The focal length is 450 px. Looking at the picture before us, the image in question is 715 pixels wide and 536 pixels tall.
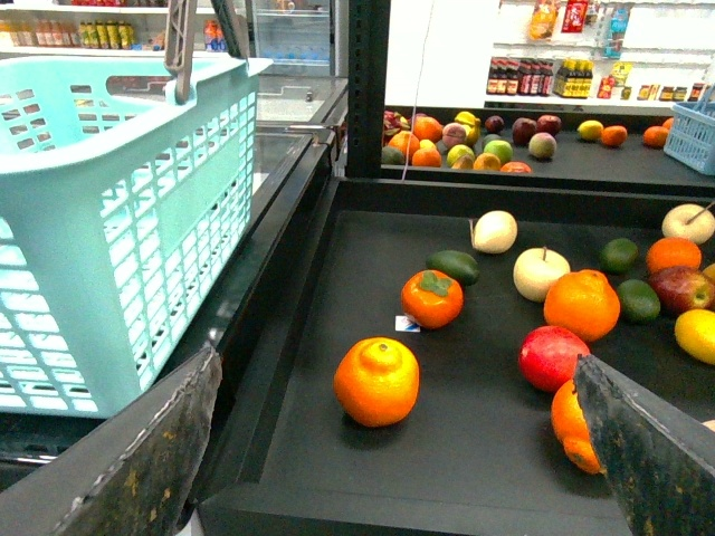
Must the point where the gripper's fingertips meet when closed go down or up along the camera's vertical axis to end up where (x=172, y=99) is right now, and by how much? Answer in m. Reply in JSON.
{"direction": "up", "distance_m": 0.141}

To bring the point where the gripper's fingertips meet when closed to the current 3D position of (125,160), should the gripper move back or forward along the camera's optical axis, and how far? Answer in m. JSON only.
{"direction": "forward", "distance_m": 0.142}

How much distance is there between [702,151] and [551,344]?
3.225 ft

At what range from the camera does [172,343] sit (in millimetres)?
352

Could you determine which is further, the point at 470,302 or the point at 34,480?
the point at 470,302

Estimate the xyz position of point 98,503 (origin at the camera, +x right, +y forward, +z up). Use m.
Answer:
(-0.036, 0.061, -0.032)

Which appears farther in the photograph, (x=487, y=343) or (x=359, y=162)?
(x=359, y=162)

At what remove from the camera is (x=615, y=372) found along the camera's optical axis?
9.0cm

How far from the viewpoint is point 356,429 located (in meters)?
0.503

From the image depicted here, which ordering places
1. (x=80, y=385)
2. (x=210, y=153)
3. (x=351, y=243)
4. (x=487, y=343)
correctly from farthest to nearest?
(x=351, y=243), (x=487, y=343), (x=210, y=153), (x=80, y=385)

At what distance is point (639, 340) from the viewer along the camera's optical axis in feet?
2.127

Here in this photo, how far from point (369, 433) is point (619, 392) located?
17.51 inches

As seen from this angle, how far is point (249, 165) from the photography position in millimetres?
520

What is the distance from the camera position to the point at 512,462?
475 millimetres

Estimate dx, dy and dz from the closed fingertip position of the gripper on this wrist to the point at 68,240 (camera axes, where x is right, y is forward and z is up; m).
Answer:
(-0.153, 0.118, 0.037)

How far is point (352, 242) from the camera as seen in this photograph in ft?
2.823

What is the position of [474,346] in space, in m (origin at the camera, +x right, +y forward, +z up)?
(0.168, 0.638, -0.106)

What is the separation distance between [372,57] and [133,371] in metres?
1.046

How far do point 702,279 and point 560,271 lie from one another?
0.213 metres

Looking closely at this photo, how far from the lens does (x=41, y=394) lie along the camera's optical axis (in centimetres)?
28.1

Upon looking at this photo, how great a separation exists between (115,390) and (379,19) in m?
1.081

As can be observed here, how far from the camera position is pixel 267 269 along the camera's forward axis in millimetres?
535

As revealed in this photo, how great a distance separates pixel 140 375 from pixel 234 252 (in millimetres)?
228

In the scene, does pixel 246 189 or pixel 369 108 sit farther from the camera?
pixel 369 108

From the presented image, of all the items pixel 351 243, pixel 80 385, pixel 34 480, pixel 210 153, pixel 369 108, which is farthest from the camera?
pixel 369 108

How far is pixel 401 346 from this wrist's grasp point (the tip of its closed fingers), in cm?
42.5

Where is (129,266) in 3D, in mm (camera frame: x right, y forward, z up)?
(-140, 271, 4)
